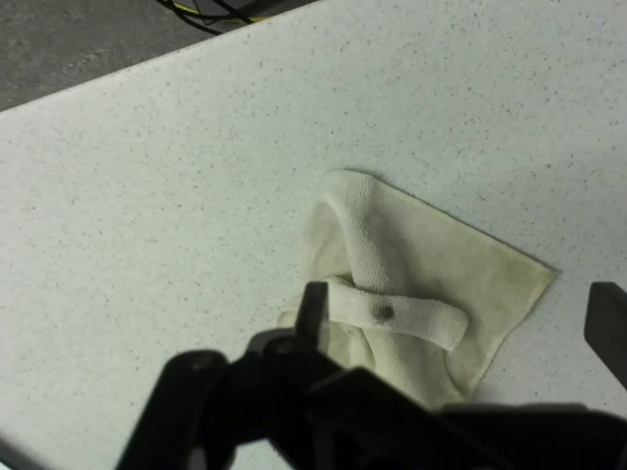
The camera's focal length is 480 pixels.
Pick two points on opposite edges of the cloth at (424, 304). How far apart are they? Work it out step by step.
Actual size ≈ 17.4 cm
Opposite edges: (301, 241), (500, 344)
Apparent size = √((500 − 301)² + (344 − 241)²) = 224 px
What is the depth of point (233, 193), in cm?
34.8
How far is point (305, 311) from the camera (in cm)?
13.5
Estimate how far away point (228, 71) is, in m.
0.321
